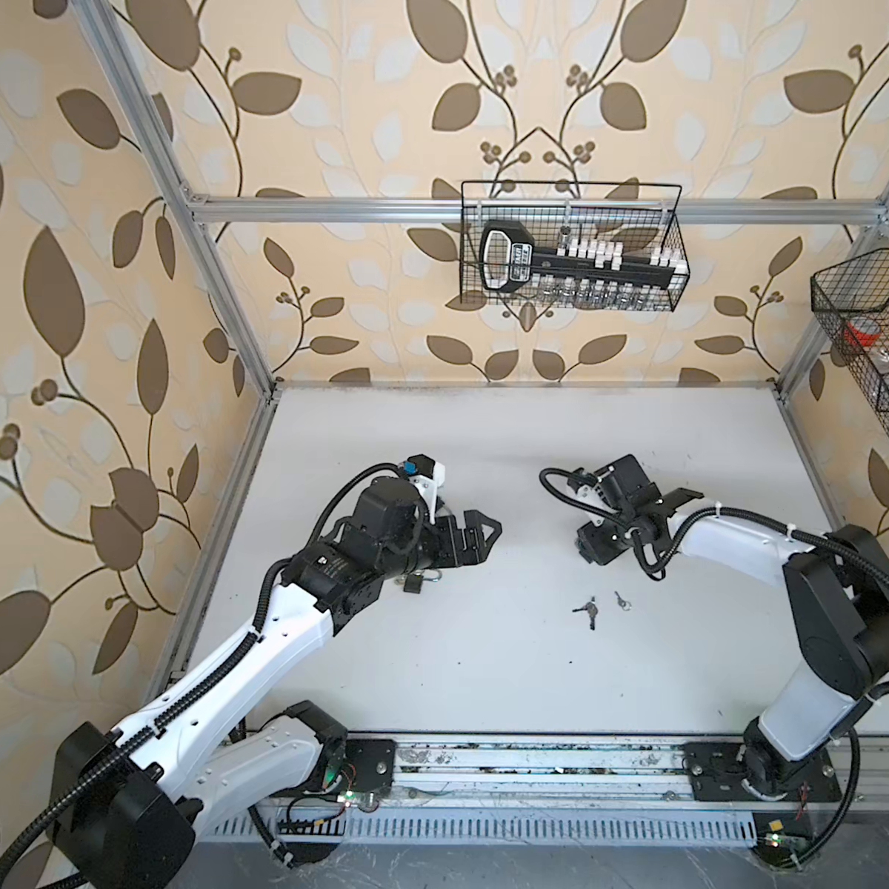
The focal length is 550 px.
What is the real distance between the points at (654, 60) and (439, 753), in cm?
103.2
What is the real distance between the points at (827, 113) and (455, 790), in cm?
112.4
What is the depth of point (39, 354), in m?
0.669
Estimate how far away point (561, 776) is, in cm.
75.9
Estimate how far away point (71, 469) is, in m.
0.712
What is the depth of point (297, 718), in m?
0.656
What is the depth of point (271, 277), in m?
1.068
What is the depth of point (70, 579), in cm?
71.3
